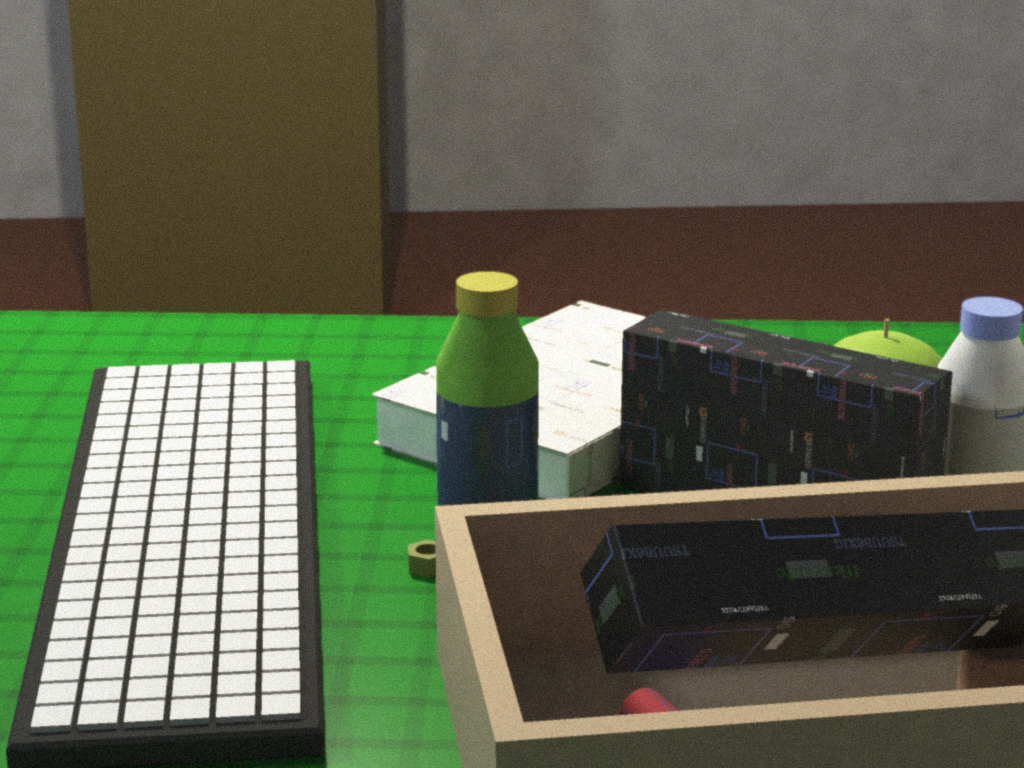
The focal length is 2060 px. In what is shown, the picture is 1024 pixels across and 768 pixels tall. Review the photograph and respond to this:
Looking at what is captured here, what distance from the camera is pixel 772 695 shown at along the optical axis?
906 mm

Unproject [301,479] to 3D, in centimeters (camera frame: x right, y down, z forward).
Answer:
(-11.2, 5.1, 109.3)

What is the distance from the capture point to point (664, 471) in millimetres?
1100

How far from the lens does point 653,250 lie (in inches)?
139.20

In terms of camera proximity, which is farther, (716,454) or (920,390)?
(716,454)

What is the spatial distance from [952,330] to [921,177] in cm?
250.4

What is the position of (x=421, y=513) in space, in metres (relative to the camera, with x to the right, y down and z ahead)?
(-0.048, 0.068, 1.087)

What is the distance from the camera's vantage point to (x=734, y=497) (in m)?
0.927

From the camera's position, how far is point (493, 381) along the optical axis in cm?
100.2

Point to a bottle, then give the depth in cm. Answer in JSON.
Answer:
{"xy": [986, 390], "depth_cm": 103.9}

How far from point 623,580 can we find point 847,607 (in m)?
0.093

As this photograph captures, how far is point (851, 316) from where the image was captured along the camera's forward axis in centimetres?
322.5

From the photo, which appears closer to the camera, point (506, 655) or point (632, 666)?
point (632, 666)

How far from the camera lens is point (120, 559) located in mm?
998

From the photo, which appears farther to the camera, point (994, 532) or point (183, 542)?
point (183, 542)

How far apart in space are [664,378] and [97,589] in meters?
0.312

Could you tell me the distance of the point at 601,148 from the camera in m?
3.727

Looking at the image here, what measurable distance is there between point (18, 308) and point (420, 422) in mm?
2236
